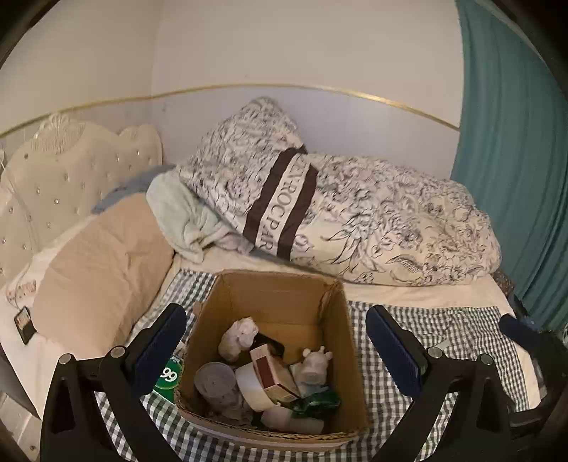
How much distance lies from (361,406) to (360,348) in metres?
0.234

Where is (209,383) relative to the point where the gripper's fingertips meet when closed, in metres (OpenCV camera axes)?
(-0.092, 0.160, 0.122)

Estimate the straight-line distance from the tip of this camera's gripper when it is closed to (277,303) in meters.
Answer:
0.308

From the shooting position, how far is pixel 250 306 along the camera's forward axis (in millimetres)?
439

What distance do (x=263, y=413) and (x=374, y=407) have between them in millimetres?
212

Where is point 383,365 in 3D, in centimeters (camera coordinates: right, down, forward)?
(23.0, 25.9, 37.4)

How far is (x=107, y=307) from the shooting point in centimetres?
33.2

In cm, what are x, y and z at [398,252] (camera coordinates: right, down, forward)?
(33.9, 2.2, 53.8)

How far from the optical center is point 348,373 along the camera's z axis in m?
0.265

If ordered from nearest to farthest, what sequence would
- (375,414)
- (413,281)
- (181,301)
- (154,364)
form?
(154,364) → (375,414) → (181,301) → (413,281)

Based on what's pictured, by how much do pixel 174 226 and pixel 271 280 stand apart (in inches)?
13.95

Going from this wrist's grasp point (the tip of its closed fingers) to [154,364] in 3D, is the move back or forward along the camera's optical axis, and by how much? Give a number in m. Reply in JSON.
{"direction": "back", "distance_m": 0.059}

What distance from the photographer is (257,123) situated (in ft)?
2.462

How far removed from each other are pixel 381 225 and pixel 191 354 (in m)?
0.550

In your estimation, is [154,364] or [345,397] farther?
[345,397]

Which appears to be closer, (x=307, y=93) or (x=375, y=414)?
(x=375, y=414)

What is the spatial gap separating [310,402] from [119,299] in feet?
1.360

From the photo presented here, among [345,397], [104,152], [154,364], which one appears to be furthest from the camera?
[104,152]

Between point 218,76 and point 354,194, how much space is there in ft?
3.719

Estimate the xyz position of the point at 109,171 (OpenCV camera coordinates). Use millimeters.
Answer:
(-936, -413, 924)

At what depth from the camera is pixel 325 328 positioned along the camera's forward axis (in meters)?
0.433

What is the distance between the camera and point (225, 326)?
0.413 meters

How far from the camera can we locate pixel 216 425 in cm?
17.2

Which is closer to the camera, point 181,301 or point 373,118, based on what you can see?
point 181,301

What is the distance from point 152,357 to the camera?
2.79 inches

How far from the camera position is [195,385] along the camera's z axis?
24.5 centimetres

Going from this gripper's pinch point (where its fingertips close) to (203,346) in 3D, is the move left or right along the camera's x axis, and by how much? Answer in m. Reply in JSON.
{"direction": "left", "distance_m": 0.112}
